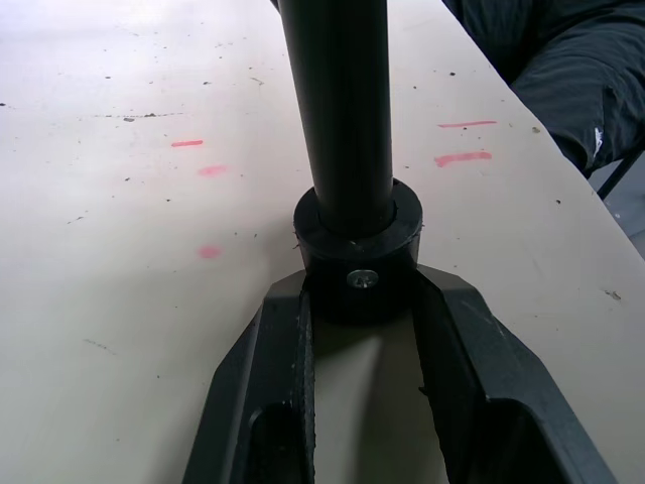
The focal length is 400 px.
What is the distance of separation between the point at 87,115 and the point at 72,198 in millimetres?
51

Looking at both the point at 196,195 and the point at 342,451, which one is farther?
the point at 196,195

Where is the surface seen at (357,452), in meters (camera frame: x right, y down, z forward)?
(0.007, 0.042, 0.078)

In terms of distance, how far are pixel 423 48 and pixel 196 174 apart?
13.2 cm

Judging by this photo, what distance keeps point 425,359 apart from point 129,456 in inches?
2.47

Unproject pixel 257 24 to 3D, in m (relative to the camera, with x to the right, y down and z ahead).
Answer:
(-0.035, -0.115, 0.210)

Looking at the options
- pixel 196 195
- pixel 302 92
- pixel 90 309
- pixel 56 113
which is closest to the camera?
pixel 302 92

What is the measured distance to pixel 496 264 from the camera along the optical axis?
109mm

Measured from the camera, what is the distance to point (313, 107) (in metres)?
0.065

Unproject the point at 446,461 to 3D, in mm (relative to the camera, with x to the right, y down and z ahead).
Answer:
(21, 38, 68)

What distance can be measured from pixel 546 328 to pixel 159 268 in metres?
0.100

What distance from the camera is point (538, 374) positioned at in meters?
0.061

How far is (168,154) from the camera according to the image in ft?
0.464

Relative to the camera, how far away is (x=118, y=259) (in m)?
0.110

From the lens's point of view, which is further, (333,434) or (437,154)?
(437,154)

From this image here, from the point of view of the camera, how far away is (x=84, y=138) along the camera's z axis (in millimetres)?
150

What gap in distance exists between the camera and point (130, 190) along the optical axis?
0.424 feet

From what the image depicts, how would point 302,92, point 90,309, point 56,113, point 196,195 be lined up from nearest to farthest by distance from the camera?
point 302,92 < point 90,309 < point 196,195 < point 56,113

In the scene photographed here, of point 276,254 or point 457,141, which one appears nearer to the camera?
point 276,254

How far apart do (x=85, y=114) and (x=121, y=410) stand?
0.421 feet

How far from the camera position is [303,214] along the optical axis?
87 millimetres

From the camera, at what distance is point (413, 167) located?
0.451ft
